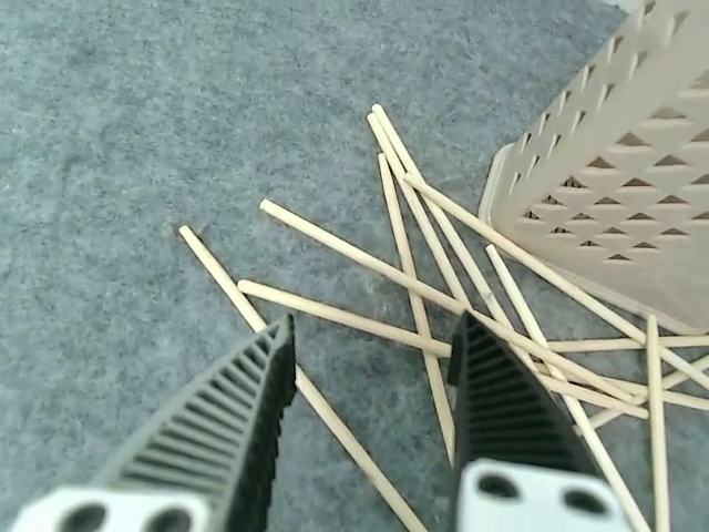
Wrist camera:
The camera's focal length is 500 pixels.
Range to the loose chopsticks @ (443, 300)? 0.221 meters
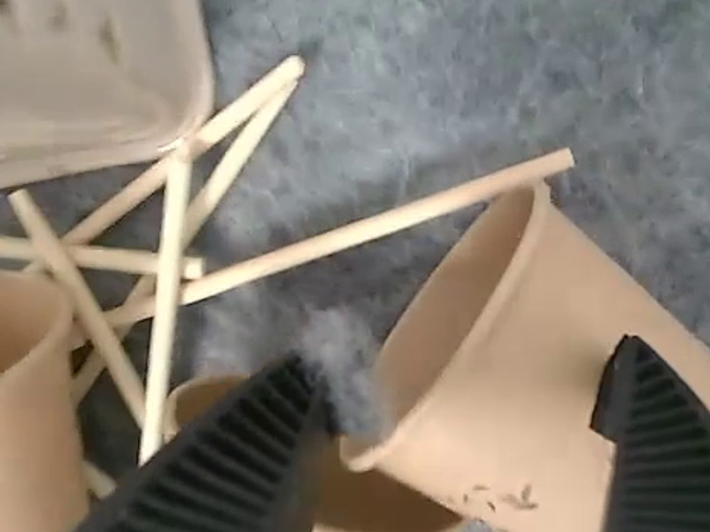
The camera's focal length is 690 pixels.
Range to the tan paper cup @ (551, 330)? 0.120 meters
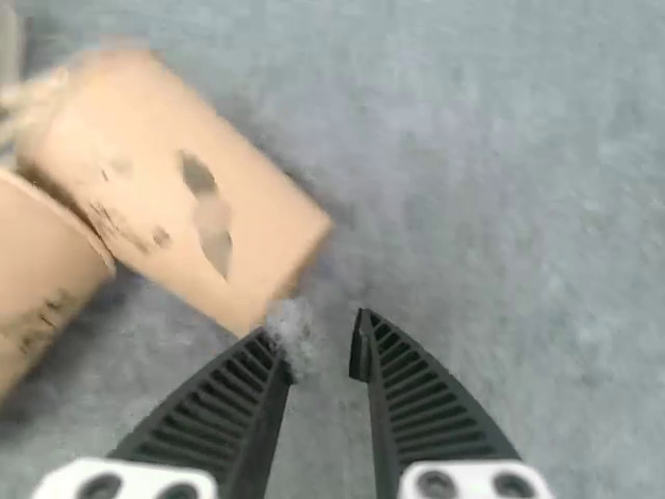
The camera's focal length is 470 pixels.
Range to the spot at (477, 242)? 0.215 meters
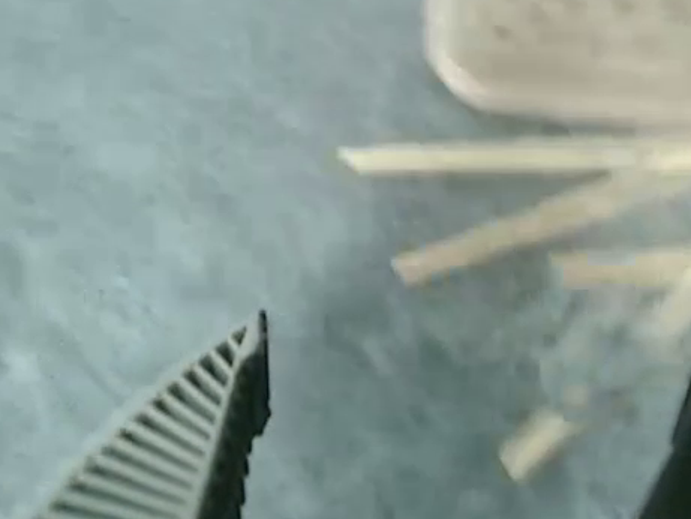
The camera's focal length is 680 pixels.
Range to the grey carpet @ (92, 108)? 0.203 meters
